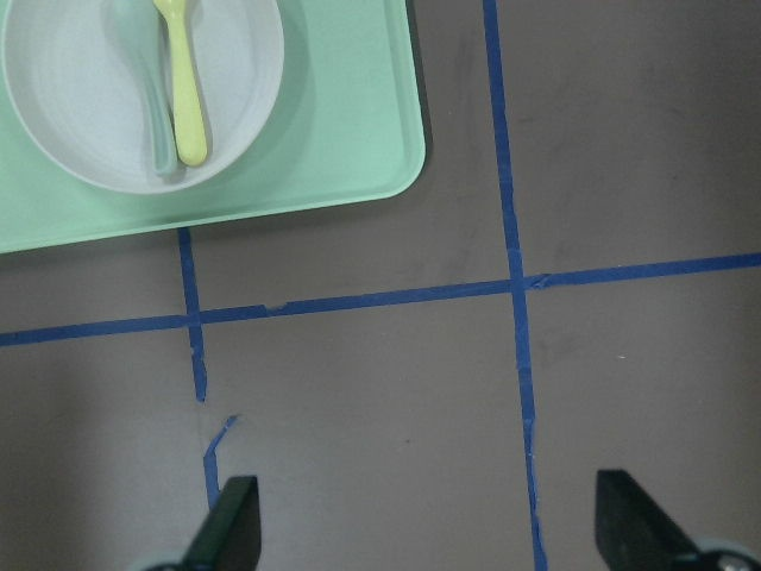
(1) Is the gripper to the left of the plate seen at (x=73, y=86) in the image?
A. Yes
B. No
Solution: B.
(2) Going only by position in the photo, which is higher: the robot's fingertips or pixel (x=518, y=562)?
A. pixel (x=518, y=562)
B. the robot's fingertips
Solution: B.
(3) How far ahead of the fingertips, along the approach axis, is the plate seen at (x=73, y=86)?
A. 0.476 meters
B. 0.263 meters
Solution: B.
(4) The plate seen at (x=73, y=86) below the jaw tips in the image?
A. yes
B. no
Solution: B.
